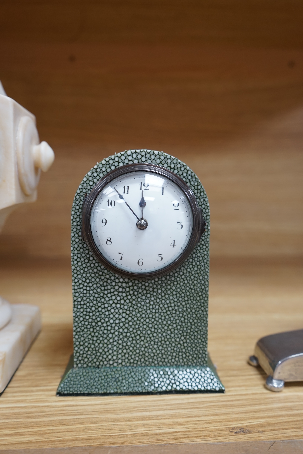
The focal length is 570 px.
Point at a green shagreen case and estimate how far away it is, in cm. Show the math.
Location: (139, 311)
Edges: (137, 150), (139, 393)
Size in pixels = √((139 - 137)² + (393 - 150)²) = 243 px
Real size ≈ 14.2 cm
Distance from the camera = focal length × real size / size in pixels = 570 × 14.2 / 243 = 33.3 cm
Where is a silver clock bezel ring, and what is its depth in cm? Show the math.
Location: (163, 173)
Edges: (82, 212), (204, 225)
Size in pixels = √((204 - 82)² + (225 - 212)²) = 123 px
Real size ≈ 6.9 cm
Distance from the camera = focal length × real size / size in pixels = 570 × 6.9 / 123 = 32.0 cm
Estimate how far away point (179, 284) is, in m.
0.333
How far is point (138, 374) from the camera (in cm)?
33.2
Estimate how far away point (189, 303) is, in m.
0.335
